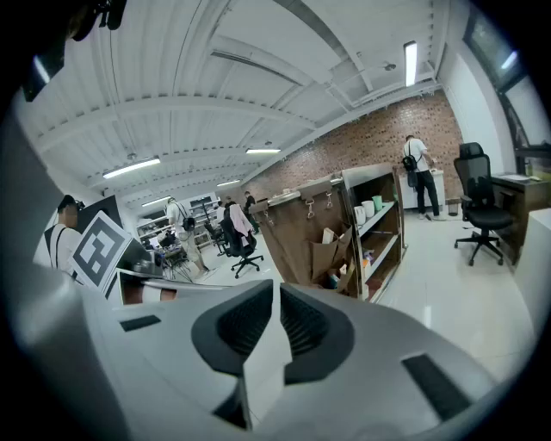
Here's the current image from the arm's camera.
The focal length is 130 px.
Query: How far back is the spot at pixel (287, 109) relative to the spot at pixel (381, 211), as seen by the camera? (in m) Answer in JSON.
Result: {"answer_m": 1.66}
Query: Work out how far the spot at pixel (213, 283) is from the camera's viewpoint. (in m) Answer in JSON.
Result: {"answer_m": 2.02}
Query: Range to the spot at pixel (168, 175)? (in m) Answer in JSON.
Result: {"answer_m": 3.43}
